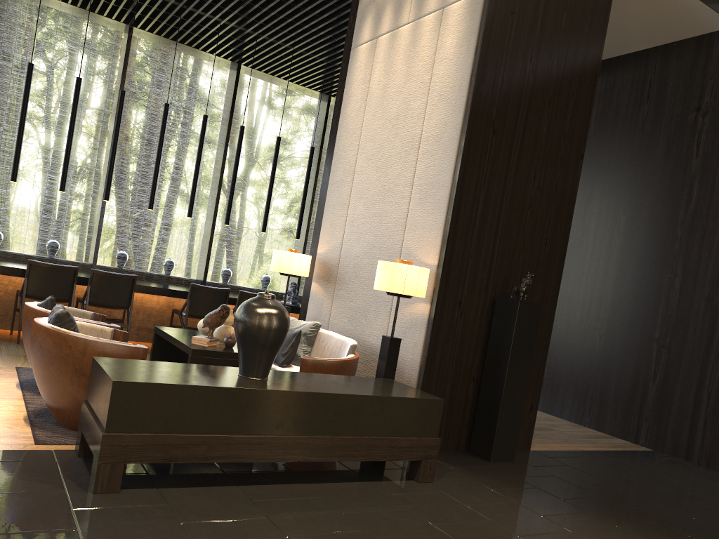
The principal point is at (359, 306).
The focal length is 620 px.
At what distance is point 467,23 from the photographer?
461 cm

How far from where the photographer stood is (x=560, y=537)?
10.6 feet

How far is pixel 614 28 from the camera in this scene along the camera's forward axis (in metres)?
6.44

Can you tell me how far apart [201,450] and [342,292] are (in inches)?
111

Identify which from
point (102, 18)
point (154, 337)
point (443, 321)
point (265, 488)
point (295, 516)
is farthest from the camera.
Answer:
point (102, 18)

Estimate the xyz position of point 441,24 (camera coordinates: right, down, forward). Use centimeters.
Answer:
(64, -222, 489)

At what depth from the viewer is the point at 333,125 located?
6.19m

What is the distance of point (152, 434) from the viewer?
9.45 feet

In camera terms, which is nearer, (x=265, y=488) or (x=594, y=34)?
(x=265, y=488)

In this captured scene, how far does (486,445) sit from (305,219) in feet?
19.7

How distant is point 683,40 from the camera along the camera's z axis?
21.0 feet

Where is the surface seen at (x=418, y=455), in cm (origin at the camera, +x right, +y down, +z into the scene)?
(35, 90, 373)

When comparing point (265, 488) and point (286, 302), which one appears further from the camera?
point (286, 302)

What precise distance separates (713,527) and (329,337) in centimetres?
300

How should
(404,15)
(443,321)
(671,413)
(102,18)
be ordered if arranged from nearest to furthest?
(443,321), (404,15), (671,413), (102,18)

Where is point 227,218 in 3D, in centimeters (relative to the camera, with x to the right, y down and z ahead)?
(-167, -111, 785)

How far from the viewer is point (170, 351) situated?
199 inches

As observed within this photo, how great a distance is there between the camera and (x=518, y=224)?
4.80 m

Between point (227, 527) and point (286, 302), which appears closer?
point (227, 527)

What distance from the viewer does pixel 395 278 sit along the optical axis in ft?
14.0

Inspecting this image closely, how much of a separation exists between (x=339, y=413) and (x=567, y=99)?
3210mm

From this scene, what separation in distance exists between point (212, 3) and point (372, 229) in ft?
12.2

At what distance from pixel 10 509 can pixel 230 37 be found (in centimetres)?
704
